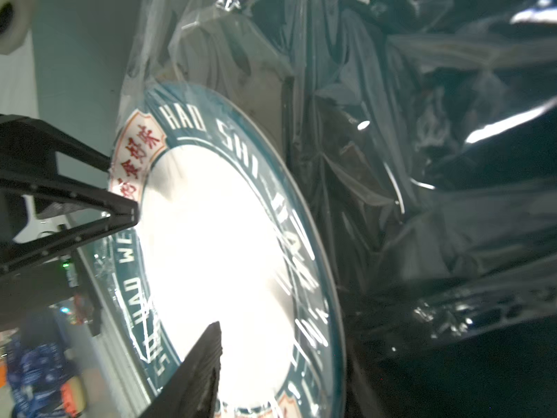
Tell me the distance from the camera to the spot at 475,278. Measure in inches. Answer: It's about 2.8 inches away.
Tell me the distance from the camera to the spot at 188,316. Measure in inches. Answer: It's about 6.4 inches away.
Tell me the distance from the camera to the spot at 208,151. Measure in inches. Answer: It's about 4.7 inches away.
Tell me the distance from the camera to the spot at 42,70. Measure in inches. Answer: It's about 14.1 inches away.
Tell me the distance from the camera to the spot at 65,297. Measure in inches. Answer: It's about 13.4 inches away.
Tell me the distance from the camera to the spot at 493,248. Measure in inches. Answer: It's about 2.6 inches away.
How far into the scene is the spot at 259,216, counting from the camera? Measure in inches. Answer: It's about 4.3 inches away.
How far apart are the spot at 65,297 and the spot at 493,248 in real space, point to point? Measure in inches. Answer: About 19.2 inches.
